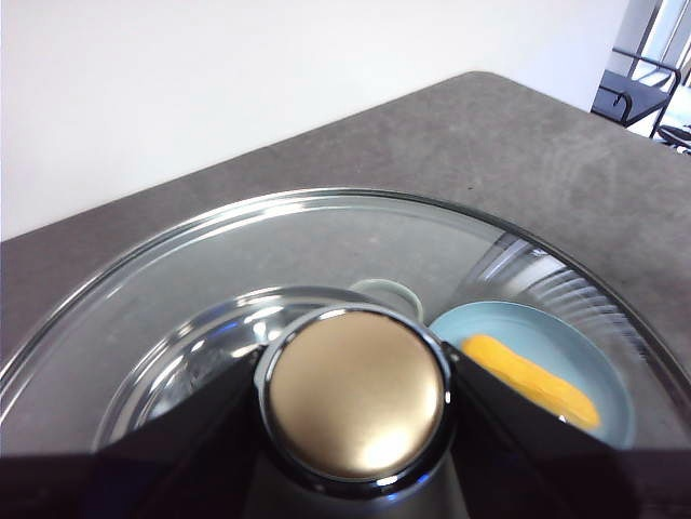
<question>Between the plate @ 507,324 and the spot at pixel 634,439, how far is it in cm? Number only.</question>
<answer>15.6</answer>
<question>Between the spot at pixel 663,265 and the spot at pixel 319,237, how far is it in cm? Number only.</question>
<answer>43.9</answer>
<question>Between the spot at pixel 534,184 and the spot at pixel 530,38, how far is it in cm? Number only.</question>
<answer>59.4</answer>
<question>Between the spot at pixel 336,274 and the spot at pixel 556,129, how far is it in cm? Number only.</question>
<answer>53.2</answer>
